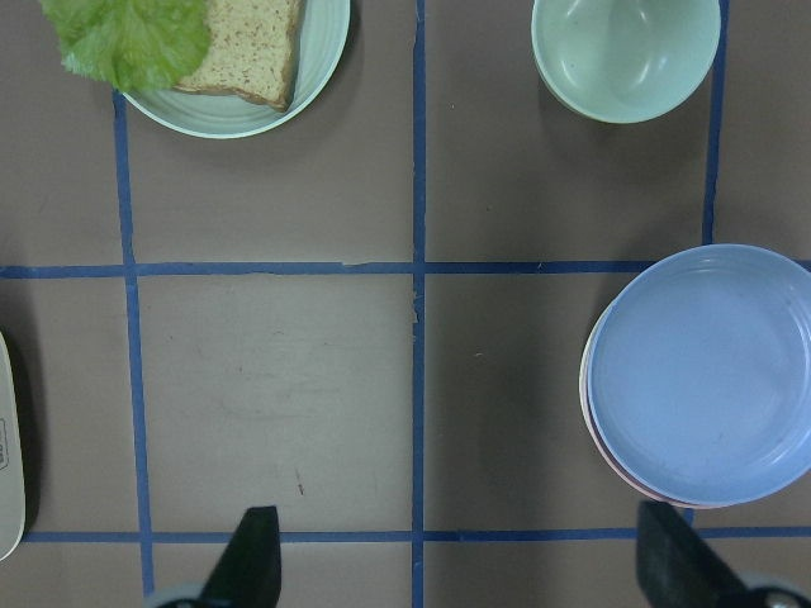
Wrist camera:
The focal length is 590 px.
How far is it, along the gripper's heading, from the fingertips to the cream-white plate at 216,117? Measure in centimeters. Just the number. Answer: 32.6
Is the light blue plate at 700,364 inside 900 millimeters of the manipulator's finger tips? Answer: yes
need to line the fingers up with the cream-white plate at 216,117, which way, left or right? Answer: left
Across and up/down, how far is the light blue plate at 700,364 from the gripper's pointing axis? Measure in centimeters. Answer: right: 23.2, then down: 3.0
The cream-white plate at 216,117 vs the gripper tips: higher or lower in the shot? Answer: higher
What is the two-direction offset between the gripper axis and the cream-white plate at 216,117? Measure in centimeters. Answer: left: 16.8, then up: 17.2
